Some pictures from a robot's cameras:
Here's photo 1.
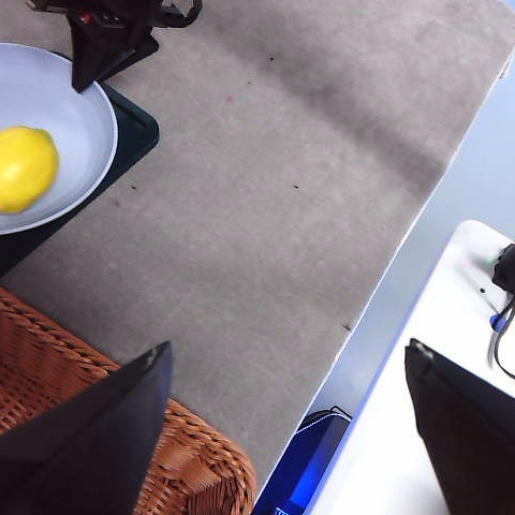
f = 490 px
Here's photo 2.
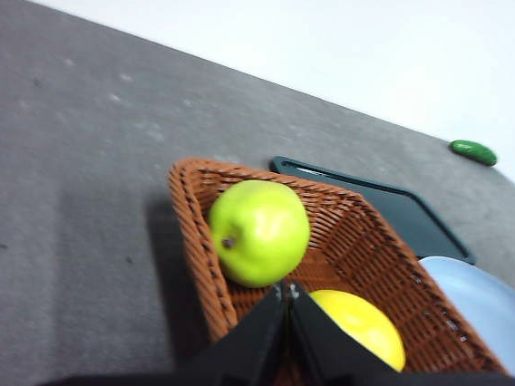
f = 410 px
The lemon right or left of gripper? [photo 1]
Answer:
left
